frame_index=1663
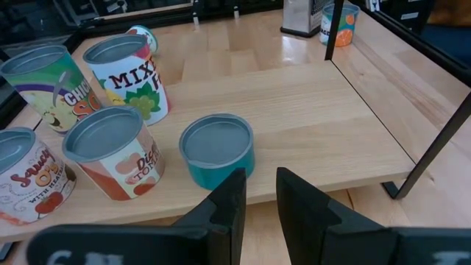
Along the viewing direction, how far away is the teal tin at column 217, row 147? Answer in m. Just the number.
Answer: 0.206
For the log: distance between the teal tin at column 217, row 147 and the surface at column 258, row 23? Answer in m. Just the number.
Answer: 0.479
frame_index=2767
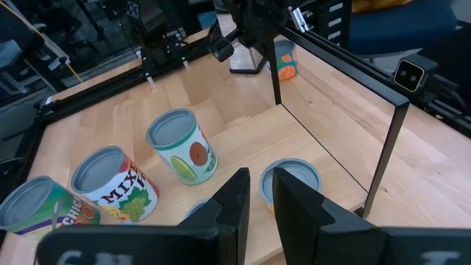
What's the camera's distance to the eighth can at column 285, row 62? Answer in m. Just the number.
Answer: 0.495
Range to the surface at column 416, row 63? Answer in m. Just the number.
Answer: 0.363
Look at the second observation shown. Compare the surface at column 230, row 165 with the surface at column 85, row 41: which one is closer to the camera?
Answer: surface at column 230, row 165
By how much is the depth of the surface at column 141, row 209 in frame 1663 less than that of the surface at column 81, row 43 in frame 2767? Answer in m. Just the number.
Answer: 2.617
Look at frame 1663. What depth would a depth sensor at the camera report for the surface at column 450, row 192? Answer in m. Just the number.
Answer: 0.230
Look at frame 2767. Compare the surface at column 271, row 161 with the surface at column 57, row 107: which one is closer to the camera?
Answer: surface at column 271, row 161
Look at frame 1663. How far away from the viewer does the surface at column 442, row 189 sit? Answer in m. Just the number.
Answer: 0.234
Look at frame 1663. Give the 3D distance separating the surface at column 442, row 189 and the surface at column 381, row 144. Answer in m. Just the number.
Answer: 0.082
